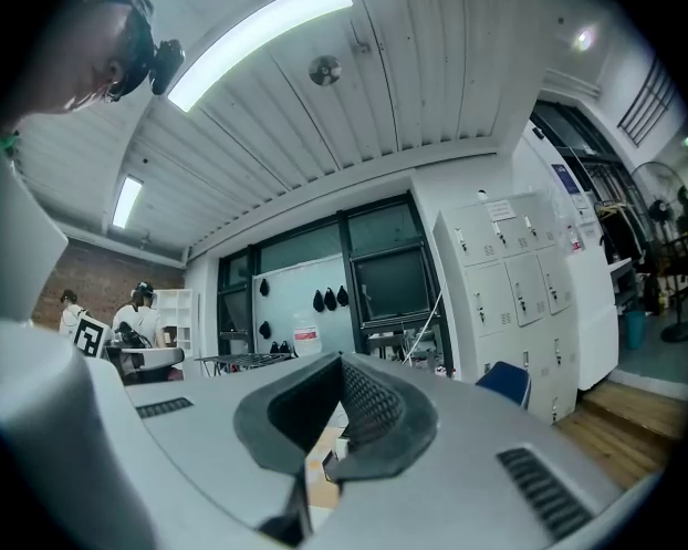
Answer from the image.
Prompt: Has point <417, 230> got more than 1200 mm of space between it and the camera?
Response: yes

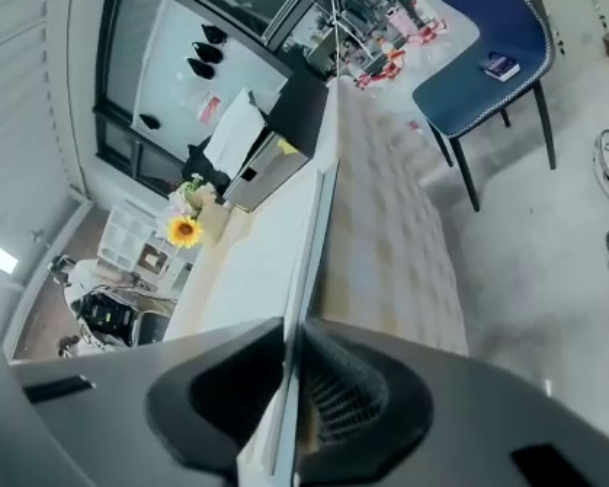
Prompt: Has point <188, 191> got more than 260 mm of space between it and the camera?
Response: yes

